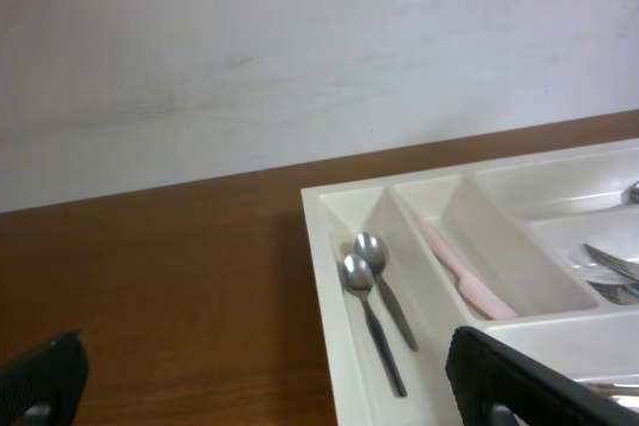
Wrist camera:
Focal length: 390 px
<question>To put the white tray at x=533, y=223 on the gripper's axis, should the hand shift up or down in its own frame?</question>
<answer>To aim directly at the white tray at x=533, y=223, the end effector must shift, in its own frame, down.</answer>
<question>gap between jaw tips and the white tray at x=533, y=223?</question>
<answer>320 mm in a straight line.</answer>
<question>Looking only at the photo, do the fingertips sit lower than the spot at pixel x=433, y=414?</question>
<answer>No.</answer>
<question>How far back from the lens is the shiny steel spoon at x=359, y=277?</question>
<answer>It's about 343 mm away.</answer>
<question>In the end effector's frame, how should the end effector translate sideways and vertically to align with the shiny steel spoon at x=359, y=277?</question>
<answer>Move the gripper 80 mm right and 129 mm down.</answer>
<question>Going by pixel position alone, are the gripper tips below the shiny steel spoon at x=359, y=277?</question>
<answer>Yes.</answer>
